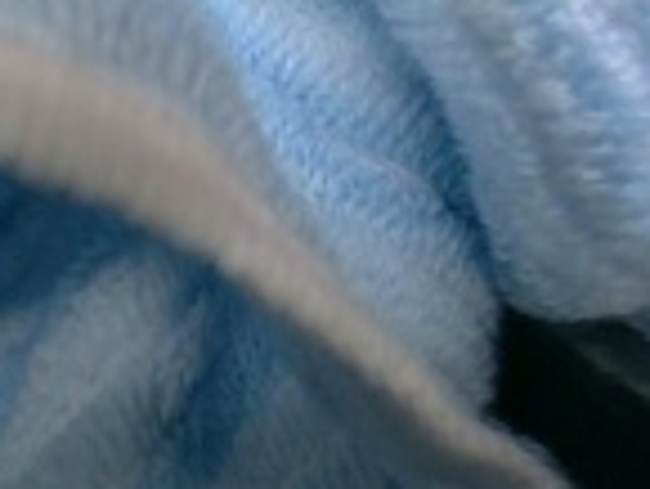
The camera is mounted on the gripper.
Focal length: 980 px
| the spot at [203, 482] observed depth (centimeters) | 8.6 |
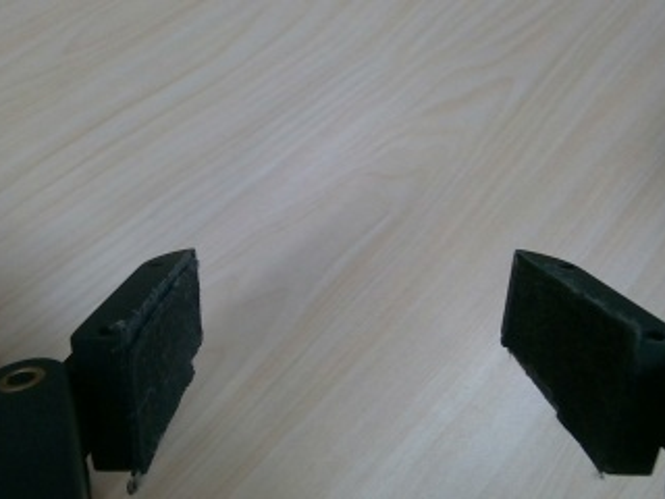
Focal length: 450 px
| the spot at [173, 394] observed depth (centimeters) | 8.1 |
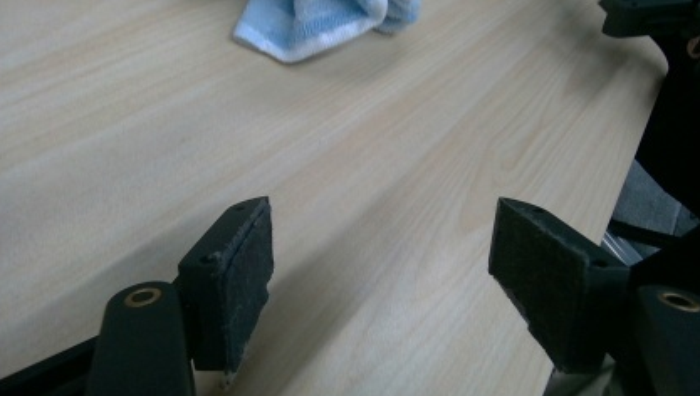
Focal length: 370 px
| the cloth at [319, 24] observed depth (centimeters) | 15.9 |
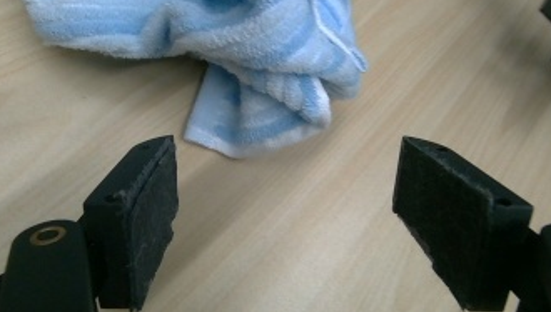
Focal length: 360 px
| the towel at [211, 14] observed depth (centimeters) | 14.8 |
